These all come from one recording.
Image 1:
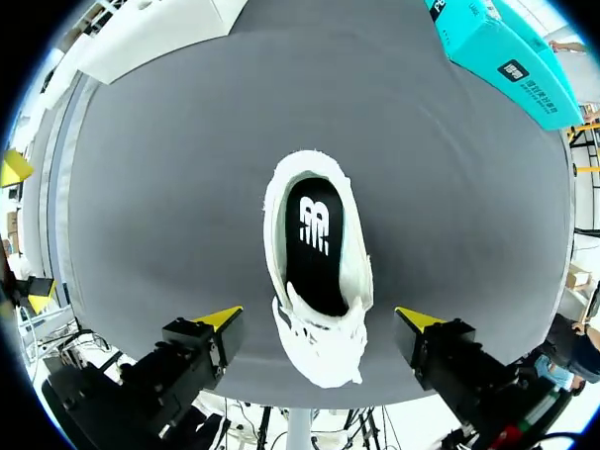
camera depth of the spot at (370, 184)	24.2cm
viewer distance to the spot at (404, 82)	22.6cm
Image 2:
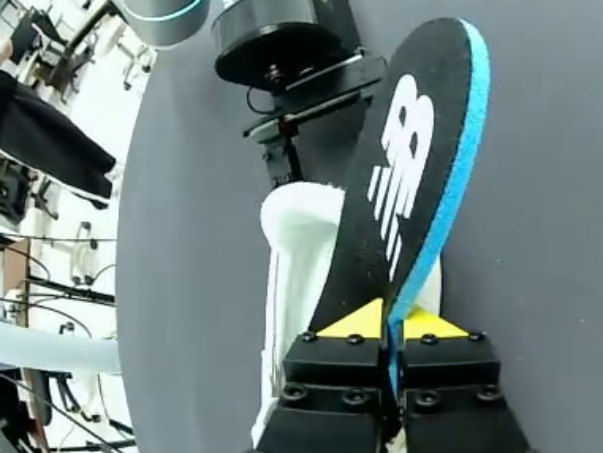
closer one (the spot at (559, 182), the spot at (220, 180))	the spot at (559, 182)
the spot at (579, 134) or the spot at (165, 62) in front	the spot at (579, 134)
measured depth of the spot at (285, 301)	18.0cm
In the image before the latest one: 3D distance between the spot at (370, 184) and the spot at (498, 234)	25.8cm
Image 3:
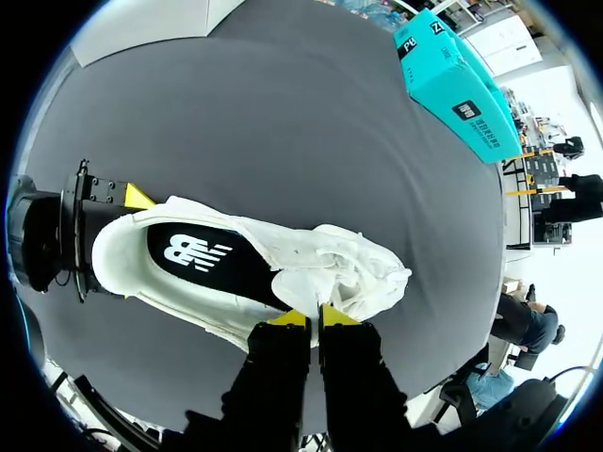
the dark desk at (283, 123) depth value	21.3cm
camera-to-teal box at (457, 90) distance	22.8cm
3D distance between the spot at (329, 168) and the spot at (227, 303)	18.9cm
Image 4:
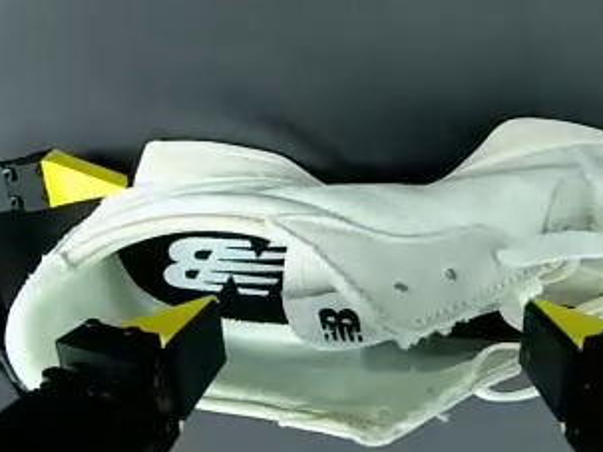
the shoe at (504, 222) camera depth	11.8cm
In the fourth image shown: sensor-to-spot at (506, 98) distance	17.5cm
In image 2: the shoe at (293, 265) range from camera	18.2cm
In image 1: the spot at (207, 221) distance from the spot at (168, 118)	18.7cm
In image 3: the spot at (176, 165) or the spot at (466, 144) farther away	the spot at (466, 144)
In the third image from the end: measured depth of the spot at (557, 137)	19.1cm
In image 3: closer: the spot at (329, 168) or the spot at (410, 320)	the spot at (329, 168)
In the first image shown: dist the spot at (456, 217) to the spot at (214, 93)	39.8cm
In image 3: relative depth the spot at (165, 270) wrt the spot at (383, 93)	-13.7cm
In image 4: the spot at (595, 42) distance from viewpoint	16.1cm
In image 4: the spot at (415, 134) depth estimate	18.5cm
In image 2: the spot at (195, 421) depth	29.0cm
